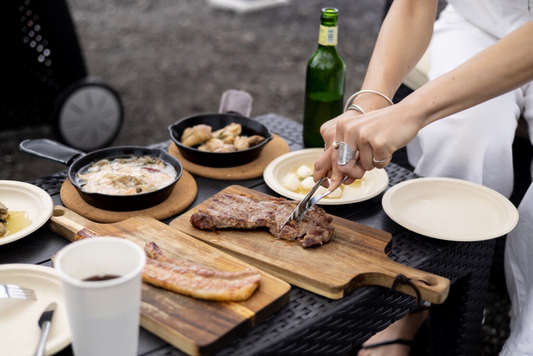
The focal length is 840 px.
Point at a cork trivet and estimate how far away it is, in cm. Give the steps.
Position in the image: (154, 212)
Edges: (65, 205), (195, 197)
Apparent span = sqrt((195 - 65)^2 + (205 - 197)^2) = 130 px
Physical span: about 18.0 cm
Depth = focal length * physical span / apparent span = 840 * 18.0 / 130 = 116.3 cm
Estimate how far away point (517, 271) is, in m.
1.257
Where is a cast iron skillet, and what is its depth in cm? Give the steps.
Position in the image: (98, 155)
Edges: (18, 147), (170, 192)
Apparent span = sqrt((170 - 18)^2 + (192 - 147)^2) = 159 px
Physical span: about 22.7 cm
Depth = focal length * physical span / apparent span = 840 * 22.7 / 159 = 119.9 cm
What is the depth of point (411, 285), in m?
0.985
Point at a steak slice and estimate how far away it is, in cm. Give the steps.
Position in the image: (265, 217)
Edges: (198, 209), (334, 229)
Apparent span = sqrt((334 - 198)^2 + (229 - 209)^2) = 137 px
Physical span: about 17.7 cm
Depth = focal length * physical span / apparent span = 840 * 17.7 / 137 = 108.5 cm
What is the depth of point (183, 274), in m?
0.971
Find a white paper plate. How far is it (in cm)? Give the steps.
Position in the image: (449, 208)
Edges: (381, 200), (517, 218)
Apparent span = sqrt((517 - 381)^2 + (218 - 200)^2) = 137 px
Physical span: about 19.0 cm
Depth = focal length * physical span / apparent span = 840 * 19.0 / 137 = 116.5 cm
